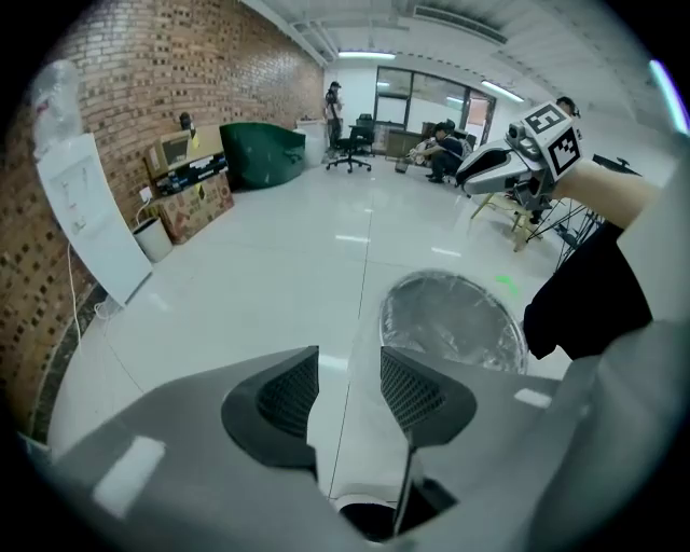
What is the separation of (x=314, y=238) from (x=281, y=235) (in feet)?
0.63

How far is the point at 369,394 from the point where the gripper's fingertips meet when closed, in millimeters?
383

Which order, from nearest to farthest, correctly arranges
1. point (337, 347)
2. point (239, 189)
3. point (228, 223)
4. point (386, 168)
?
point (337, 347) < point (228, 223) < point (239, 189) < point (386, 168)

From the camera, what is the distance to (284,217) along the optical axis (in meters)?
1.03

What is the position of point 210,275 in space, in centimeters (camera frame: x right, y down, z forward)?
(-63.4, 1.9, 62.9)

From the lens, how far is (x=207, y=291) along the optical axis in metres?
0.57

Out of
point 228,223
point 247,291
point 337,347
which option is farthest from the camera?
point 228,223

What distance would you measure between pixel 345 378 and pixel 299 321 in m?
0.23

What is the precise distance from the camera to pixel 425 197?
4.956 ft

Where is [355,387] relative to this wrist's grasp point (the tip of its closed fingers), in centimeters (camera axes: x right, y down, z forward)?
(1.4, 26.0, 27.4)

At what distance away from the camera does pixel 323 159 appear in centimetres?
257.6

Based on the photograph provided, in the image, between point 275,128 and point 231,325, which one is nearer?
point 231,325

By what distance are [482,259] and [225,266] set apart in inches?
55.66

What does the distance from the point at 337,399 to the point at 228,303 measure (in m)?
0.51

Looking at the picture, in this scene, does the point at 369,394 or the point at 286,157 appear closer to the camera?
the point at 369,394

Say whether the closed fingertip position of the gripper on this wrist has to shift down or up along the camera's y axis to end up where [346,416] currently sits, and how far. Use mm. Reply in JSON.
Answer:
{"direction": "down", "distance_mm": 312}

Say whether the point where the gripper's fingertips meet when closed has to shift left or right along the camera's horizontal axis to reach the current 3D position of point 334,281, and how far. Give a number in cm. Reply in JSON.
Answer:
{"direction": "left", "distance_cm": 5.7}

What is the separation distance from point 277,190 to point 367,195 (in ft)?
2.90

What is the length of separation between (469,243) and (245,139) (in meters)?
1.96

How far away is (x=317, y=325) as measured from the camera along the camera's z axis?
1.679 ft

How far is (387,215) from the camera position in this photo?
112.2 cm

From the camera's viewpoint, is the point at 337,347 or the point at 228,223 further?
the point at 228,223

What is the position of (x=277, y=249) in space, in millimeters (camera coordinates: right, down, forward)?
(-350, -110, 781)

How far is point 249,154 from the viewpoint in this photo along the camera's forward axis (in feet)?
3.90

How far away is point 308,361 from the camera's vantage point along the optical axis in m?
0.10

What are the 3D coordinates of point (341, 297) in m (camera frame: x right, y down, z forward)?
(-0.022, 0.095, 0.597)

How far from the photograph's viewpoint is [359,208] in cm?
117.2
